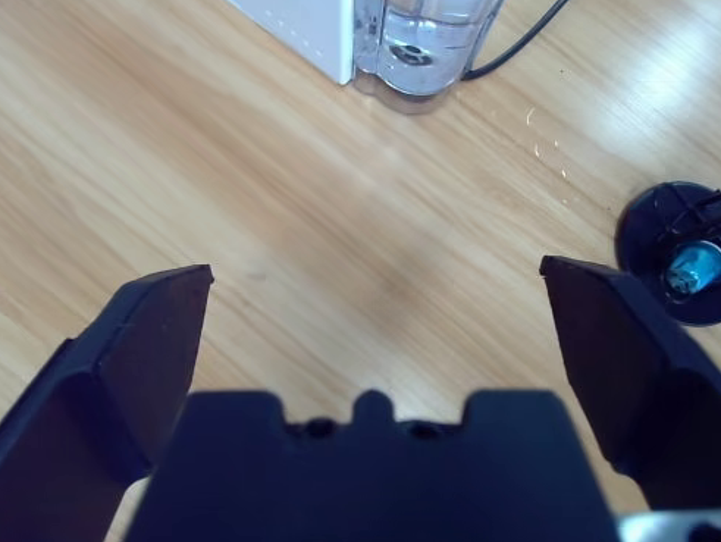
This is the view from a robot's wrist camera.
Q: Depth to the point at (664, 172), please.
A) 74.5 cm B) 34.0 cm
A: B) 34.0 cm
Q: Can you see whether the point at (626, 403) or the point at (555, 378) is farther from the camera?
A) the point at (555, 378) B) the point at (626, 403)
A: A) the point at (555, 378)
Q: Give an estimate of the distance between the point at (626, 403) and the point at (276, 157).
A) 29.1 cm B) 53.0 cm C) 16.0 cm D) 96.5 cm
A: A) 29.1 cm
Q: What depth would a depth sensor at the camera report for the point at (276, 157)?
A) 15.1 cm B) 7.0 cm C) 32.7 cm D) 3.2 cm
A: C) 32.7 cm
